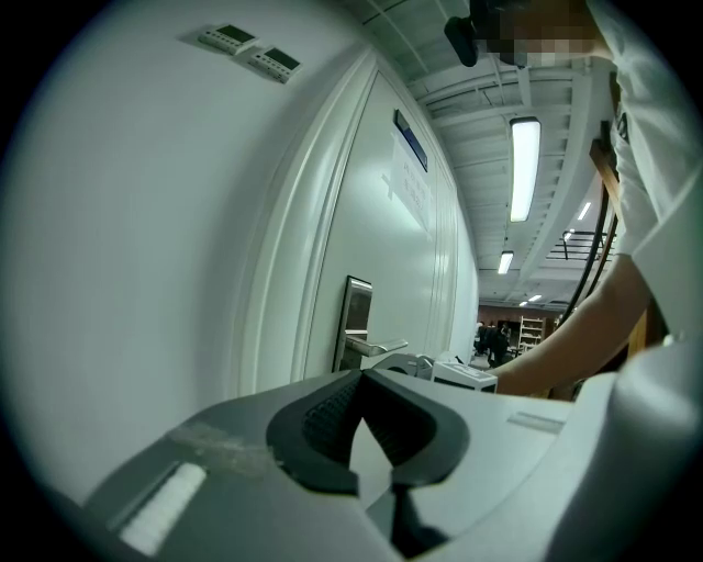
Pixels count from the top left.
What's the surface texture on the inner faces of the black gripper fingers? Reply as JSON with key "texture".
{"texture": "ridged"}

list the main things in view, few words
door with handle, wall panels, ceiling lights, person's arm, gripper

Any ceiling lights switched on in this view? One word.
Yes

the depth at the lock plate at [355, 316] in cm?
approx. 31.5 centimetres

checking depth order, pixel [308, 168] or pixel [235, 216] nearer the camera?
pixel [235, 216]

